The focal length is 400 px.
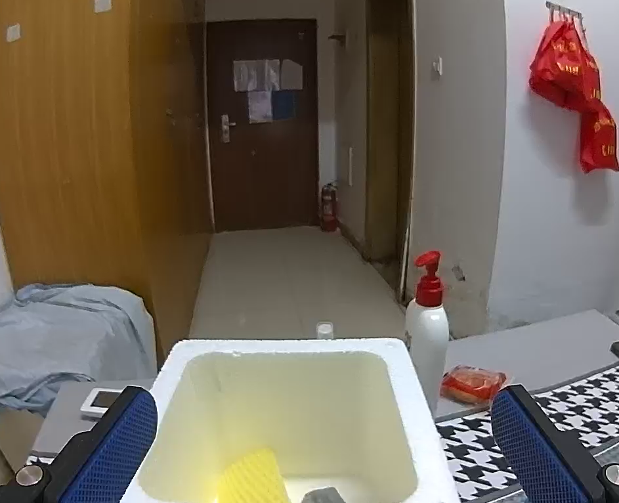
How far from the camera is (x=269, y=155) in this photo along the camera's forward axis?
148.10 inches

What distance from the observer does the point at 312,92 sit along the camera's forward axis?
3628 mm

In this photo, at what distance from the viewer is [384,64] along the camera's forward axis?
256.5cm

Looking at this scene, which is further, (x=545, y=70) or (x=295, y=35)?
(x=295, y=35)

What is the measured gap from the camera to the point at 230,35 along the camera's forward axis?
3.343 meters

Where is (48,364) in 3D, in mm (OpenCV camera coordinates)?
(-716, 298, 904)

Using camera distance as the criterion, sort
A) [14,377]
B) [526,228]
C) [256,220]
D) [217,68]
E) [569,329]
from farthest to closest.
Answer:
1. [256,220]
2. [217,68]
3. [526,228]
4. [14,377]
5. [569,329]

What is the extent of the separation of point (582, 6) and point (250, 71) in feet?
9.653

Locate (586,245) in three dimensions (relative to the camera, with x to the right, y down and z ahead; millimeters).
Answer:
(1209, -41, 1470)

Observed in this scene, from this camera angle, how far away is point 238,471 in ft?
1.002

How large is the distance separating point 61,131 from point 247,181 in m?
2.683

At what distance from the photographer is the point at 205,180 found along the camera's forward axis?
3445 mm

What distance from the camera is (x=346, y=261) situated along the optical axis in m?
3.090

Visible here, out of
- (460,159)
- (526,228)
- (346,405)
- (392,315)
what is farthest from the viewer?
(392,315)

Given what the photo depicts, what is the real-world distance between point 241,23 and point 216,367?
149.45 inches

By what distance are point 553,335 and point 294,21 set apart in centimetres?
367.7

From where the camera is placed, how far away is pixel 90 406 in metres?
0.428

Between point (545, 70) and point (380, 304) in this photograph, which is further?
point (380, 304)

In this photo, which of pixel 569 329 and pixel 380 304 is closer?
pixel 569 329

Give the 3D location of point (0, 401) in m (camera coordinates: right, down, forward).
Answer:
(-0.870, 0.403, 0.826)

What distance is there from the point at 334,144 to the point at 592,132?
109.14 inches

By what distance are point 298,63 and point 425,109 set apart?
2.073m

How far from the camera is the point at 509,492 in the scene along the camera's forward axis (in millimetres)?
306
